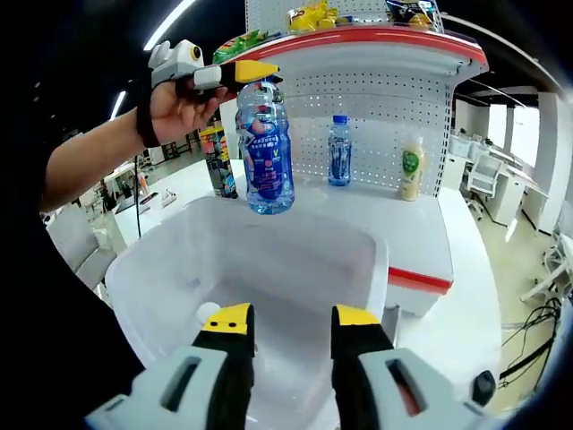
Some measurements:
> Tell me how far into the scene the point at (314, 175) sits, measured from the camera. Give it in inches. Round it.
Approx. 25 in.
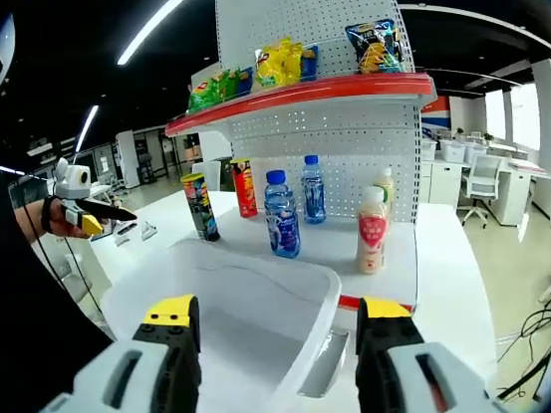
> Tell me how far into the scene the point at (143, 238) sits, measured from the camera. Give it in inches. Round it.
Approx. 42 in.
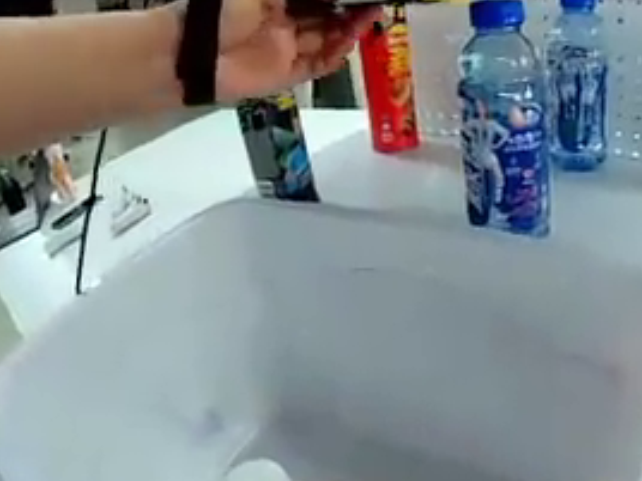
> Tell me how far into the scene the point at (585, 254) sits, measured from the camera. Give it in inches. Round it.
Approx. 11 in.
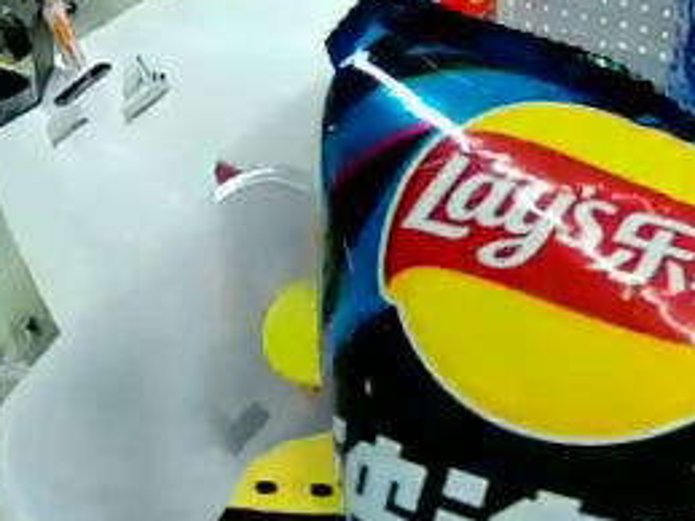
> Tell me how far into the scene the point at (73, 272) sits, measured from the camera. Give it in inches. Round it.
Approx. 30 in.
